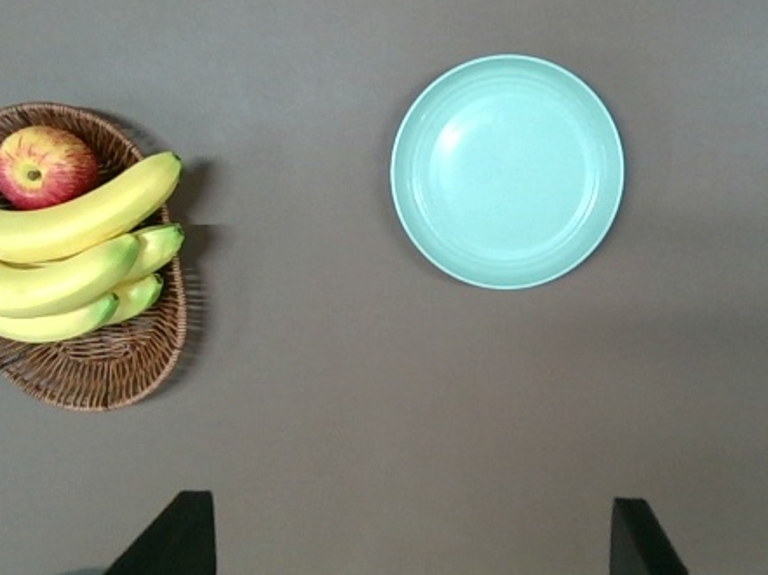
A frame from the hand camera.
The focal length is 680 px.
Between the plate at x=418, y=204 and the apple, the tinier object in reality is the apple.
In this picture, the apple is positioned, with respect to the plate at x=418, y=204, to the left.
